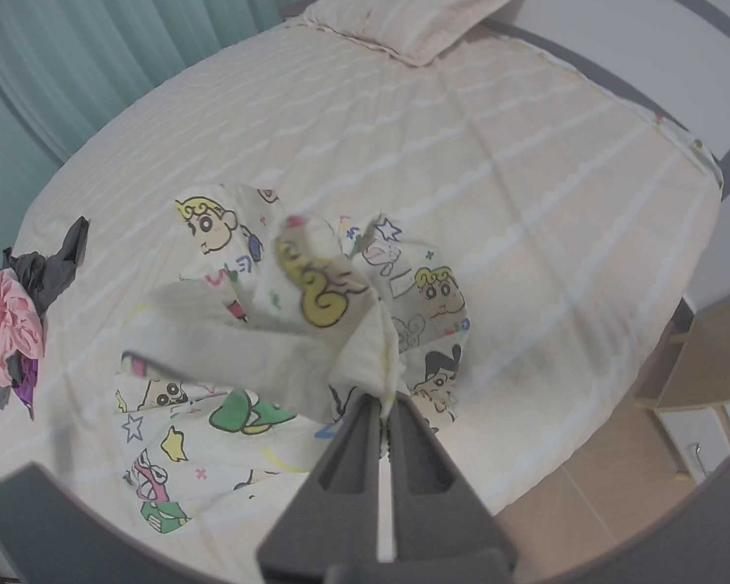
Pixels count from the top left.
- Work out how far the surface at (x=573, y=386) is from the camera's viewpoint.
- 15.7 cm
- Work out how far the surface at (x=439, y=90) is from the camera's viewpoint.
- 30.6 cm
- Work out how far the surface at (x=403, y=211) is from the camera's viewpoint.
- 23.4 cm
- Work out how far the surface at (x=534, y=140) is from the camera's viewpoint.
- 25.0 cm
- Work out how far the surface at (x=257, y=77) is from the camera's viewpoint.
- 43.0 cm
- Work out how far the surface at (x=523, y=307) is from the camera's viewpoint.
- 18.6 cm
